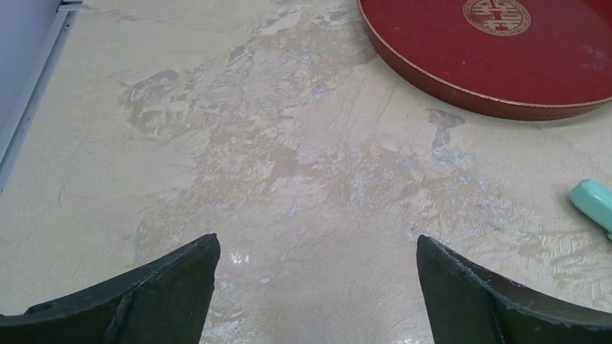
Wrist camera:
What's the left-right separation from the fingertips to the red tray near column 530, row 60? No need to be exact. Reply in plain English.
About 8 inches right, I think.
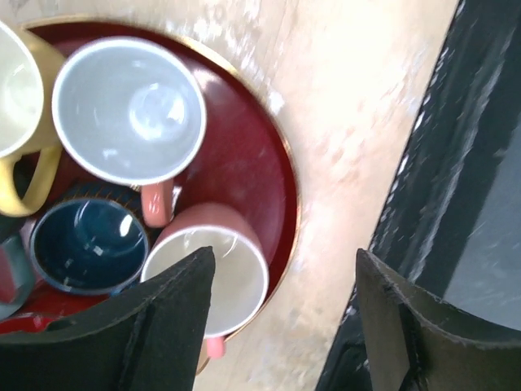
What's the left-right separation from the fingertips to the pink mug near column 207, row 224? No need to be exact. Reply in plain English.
About 2 inches left, I think.
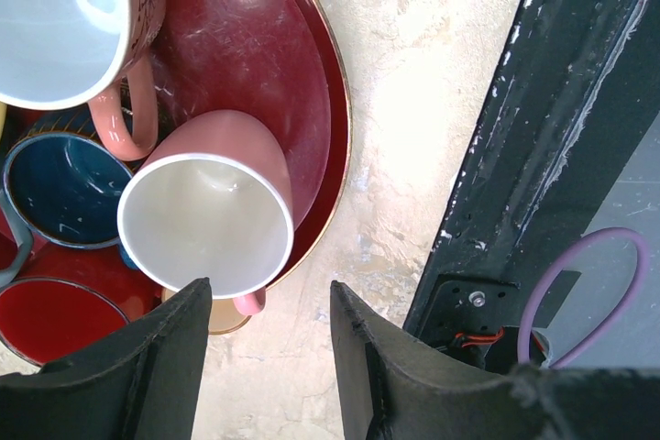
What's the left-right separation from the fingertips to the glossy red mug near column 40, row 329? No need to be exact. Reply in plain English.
About 6 inches left, I think.
